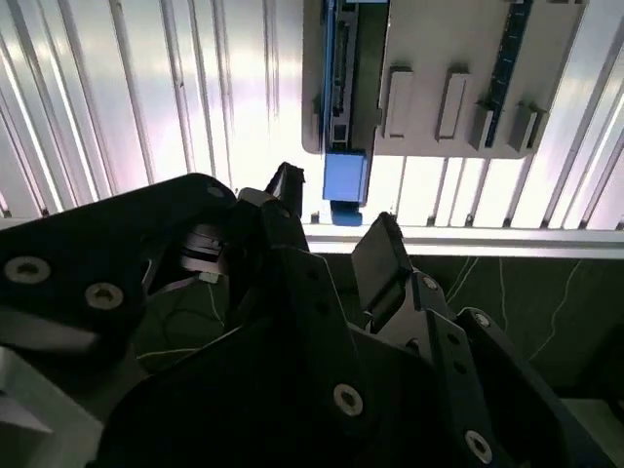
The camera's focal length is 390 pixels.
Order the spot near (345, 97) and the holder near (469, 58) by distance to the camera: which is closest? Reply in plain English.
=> the spot near (345, 97)
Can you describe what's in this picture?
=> A black robot gripper is in front of a shiny ribbed metal surface that holds a grey plate with raised clips, a thin dark strip and a blue part.
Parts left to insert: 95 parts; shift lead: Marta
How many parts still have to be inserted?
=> 95 parts
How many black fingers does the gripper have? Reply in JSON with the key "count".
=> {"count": 2}
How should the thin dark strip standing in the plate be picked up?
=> Grip it gently by its two flat sides and pull it straight out without bending it.
